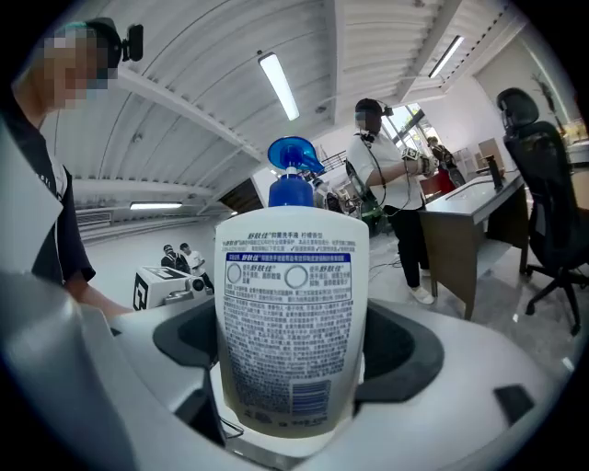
the spot at pixel (169, 194) depth estimate: 2.57 m
true distance the spot at pixel (283, 103) to the spot at pixel (391, 156): 1.68 m
far object the spot at pixel (218, 157) vs the spot at pixel (283, 103): The spot at pixel (218, 157)
distance from the spot at pixel (302, 127) to the spot at pixel (218, 157): 1.93 m
